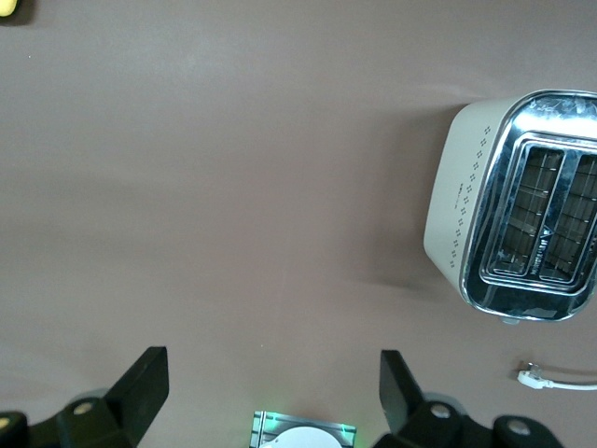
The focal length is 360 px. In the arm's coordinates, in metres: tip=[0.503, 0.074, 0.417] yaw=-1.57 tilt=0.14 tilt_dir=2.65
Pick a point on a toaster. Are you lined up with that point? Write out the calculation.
Toaster: pixel (510, 232)
Going straight down, the gripper lands at: (308, 200)
Gap right in the image ≈ 0.241 m
Gap up in the image ≈ -0.012 m
Image right, in the arm's axes = (cos(yaw), sin(yaw)) = (cos(-1.57), sin(-1.57)) = (0.001, -1.000)
Image up, in the arm's axes = (-sin(yaw), cos(yaw)) = (1.000, 0.001)
Move = gap right × image right + gap up × image up = 0.241 × (0.001, -1.000) + (-0.012) × (1.000, 0.001) = (-0.012, -0.241) m
Goal = tip + move = (0.503, 0.074) + (-0.012, -0.241) = (0.491, -0.167) m
Length of the move = √((-0.012)² + (-0.241)²) = 0.241 m
Lined up (within 0.02 m)? 0.241 ≥ 0.02, so no
